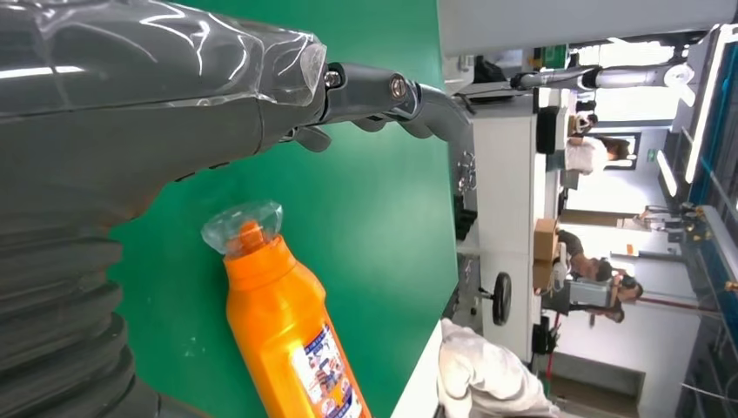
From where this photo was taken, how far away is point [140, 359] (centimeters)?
roughly 23.4cm
